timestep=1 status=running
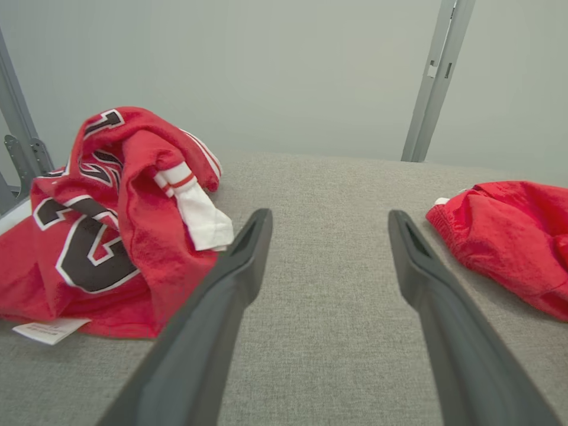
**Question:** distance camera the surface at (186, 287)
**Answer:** 19.9 cm

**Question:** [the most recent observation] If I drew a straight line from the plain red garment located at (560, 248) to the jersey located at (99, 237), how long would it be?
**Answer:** 35.4 cm

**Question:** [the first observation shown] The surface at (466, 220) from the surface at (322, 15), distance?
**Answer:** 55.8 cm

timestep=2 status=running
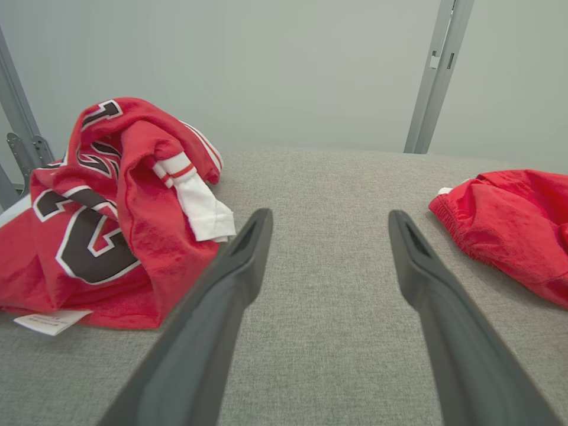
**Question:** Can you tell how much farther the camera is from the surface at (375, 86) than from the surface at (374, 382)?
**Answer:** 49.5 cm

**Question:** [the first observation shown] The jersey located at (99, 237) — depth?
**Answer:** 20.3 cm

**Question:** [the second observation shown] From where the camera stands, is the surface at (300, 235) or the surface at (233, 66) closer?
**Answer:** the surface at (300, 235)

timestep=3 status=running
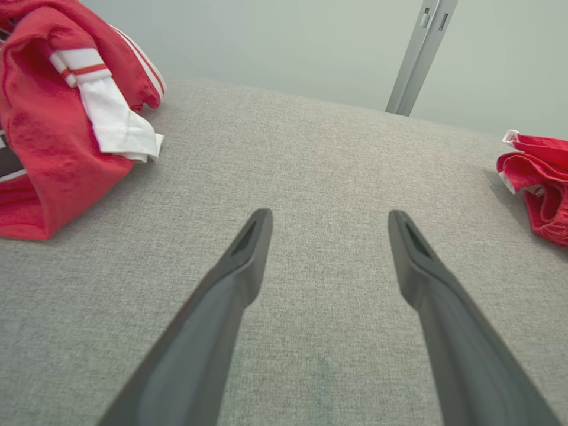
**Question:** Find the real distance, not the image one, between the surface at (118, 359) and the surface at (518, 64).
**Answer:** 91.2 cm

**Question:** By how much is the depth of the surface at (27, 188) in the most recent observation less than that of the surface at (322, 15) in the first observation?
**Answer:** 40.5 cm

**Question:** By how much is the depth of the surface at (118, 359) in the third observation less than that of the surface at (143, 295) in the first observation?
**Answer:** 6.8 cm

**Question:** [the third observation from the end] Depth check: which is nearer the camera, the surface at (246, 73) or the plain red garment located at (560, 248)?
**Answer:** the plain red garment located at (560, 248)

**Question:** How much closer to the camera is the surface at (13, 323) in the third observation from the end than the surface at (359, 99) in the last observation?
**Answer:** 50.1 cm

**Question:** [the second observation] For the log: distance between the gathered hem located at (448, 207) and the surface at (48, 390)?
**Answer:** 32.5 cm

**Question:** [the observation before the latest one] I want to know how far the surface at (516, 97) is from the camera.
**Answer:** 66.0 cm

